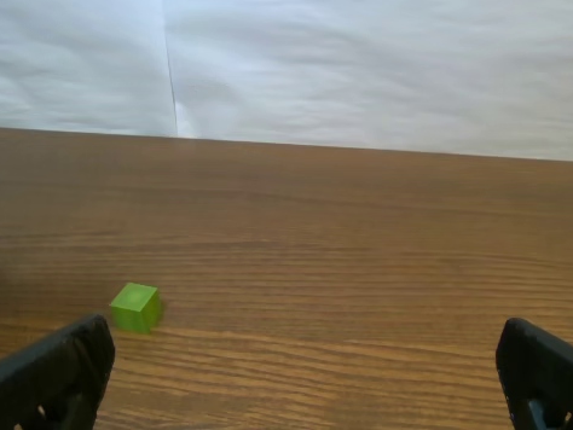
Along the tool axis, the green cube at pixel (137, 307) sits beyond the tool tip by 13.3 cm.
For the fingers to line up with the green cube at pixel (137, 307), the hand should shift 13.6 cm left.
